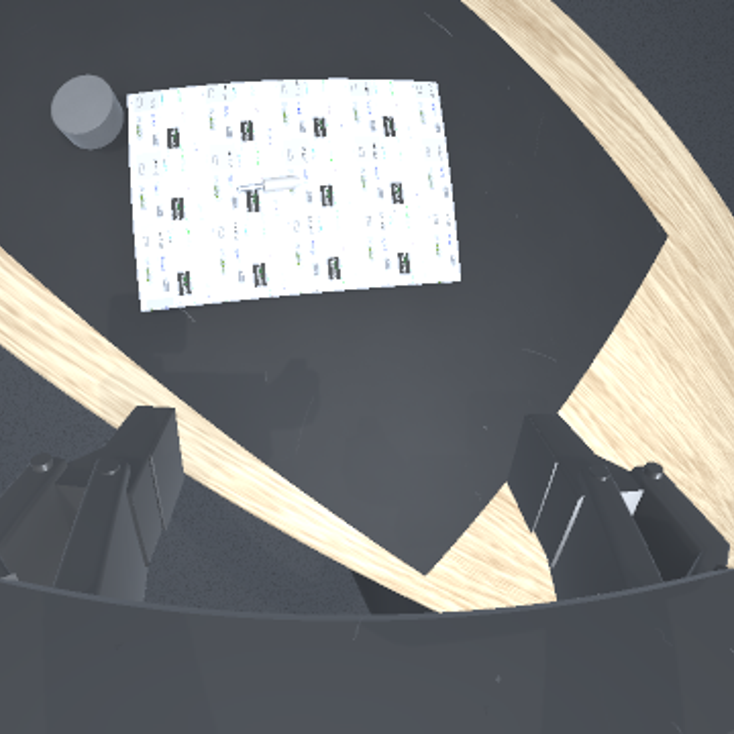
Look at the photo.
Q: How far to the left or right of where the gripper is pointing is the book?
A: left 1.7 cm
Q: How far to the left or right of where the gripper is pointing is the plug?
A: left 3.9 cm
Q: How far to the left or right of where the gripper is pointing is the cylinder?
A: left 16.0 cm
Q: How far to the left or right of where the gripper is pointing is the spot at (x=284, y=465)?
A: left 3.3 cm
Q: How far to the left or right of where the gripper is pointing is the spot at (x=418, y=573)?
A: right 8.0 cm
